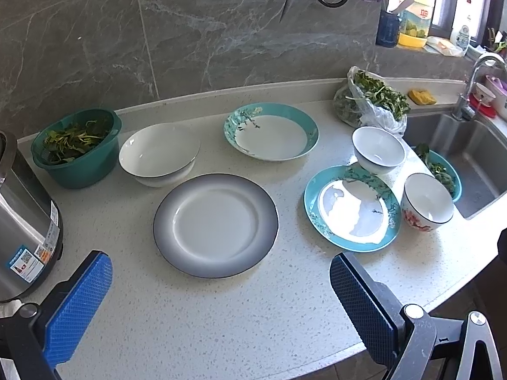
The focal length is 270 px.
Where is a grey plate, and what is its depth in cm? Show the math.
Location: (217, 224)
Edge pixels: (153, 226), (278, 226)
Apparent span = 278 - 153 = 125 px
Actual span: about 24.7 cm
Distance from the camera = focal length * actual span / apparent span = 270 * 24.7 / 125 = 53.4 cm
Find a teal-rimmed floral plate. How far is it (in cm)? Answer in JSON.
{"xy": [351, 206], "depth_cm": 51.7}
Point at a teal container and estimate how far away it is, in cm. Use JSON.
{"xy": [91, 168], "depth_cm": 55.6}
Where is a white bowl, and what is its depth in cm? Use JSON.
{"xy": [380, 152], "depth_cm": 57.8}
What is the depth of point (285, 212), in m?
0.528
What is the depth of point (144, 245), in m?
0.504
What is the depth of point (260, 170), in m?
0.610
